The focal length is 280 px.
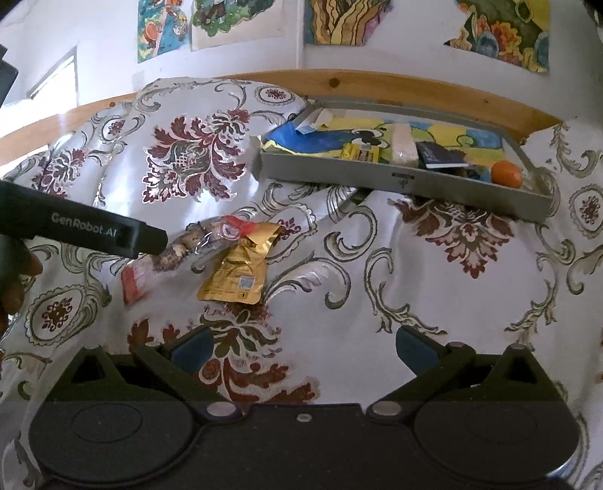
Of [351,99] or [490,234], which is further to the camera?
[351,99]

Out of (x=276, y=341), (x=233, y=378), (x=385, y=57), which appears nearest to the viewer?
(x=233, y=378)

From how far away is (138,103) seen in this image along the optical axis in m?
0.340

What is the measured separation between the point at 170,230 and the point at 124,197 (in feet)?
0.258

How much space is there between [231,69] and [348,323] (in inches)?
24.85

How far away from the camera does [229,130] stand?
1.158 ft

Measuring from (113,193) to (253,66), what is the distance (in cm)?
45.7

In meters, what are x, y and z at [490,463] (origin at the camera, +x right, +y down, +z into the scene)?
(0.034, 0.037, 0.032)

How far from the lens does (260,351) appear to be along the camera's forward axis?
198 mm

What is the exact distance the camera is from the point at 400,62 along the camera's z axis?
0.429 meters

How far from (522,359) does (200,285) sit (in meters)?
0.243

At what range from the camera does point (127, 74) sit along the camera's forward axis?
0.627 meters

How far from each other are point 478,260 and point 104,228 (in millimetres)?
272

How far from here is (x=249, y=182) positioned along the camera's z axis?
0.346 metres

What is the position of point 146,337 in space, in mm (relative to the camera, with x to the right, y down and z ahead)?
(-122, 60, 188)

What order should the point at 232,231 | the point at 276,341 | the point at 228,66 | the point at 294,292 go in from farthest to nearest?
the point at 228,66 → the point at 232,231 → the point at 294,292 → the point at 276,341

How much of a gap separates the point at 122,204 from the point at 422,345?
0.326m

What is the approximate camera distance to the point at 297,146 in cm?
37.0

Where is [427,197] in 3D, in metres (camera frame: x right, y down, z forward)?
(0.132, -0.067, 0.278)

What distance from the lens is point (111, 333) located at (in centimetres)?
18.3

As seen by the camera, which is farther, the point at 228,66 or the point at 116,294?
the point at 228,66

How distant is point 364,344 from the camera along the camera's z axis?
203 mm

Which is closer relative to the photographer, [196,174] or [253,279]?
[253,279]
